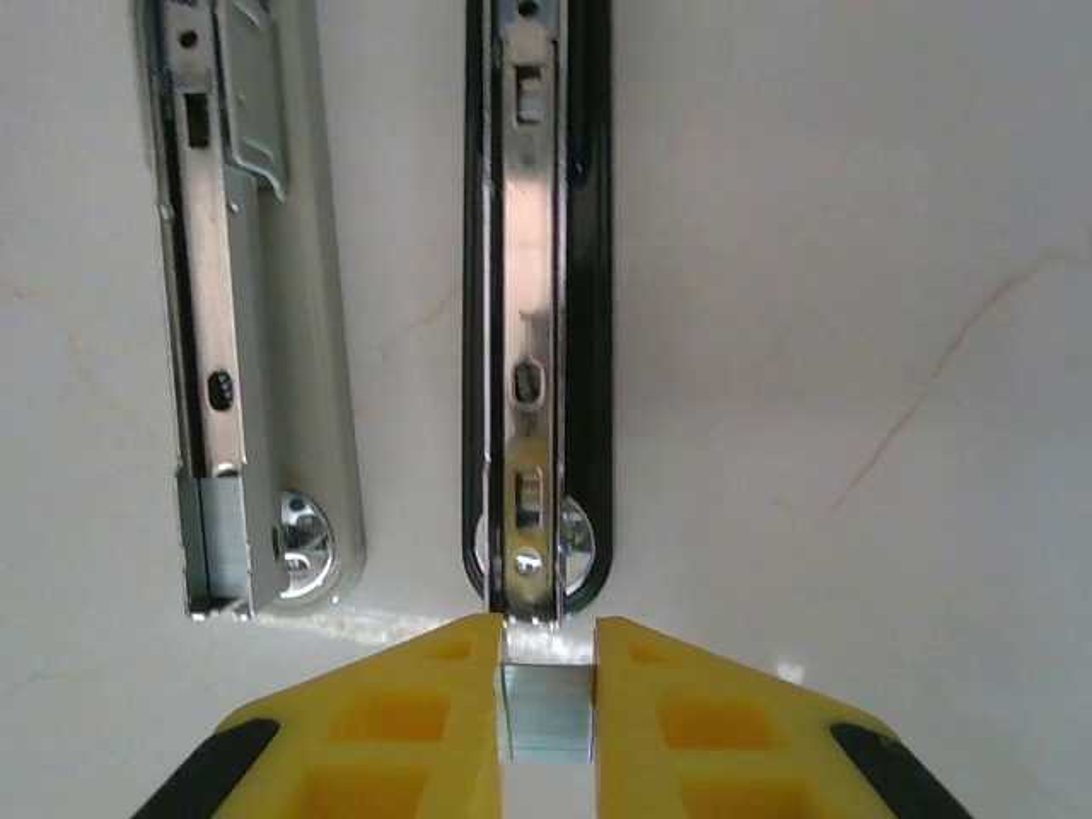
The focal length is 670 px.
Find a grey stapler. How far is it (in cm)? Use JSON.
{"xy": [258, 306], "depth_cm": 14.4}
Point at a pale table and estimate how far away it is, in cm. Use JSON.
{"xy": [853, 256], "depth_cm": 15.0}
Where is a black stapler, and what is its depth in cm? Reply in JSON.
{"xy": [538, 306], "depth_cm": 13.1}
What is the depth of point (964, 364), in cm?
15.0
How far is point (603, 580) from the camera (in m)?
0.162
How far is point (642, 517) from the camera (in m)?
0.163
